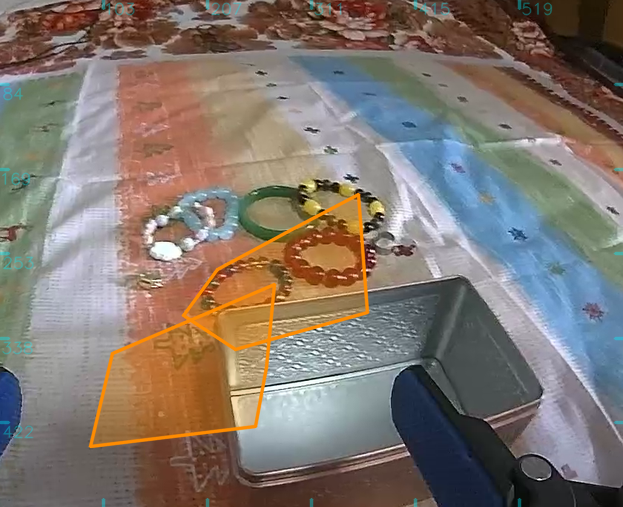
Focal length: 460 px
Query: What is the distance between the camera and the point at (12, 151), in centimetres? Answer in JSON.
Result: {"result_cm": 44.8}
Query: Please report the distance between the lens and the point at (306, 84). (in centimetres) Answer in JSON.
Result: {"result_cm": 67.2}
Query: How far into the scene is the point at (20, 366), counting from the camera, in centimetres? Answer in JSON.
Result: {"result_cm": 23.2}
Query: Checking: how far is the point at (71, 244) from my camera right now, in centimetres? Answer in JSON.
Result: {"result_cm": 33.2}
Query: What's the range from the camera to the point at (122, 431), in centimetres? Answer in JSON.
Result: {"result_cm": 21.7}
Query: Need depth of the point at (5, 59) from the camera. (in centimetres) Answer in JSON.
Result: {"result_cm": 72.2}
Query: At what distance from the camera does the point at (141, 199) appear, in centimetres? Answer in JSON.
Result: {"result_cm": 39.5}
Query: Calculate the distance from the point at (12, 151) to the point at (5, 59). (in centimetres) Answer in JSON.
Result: {"result_cm": 47.5}
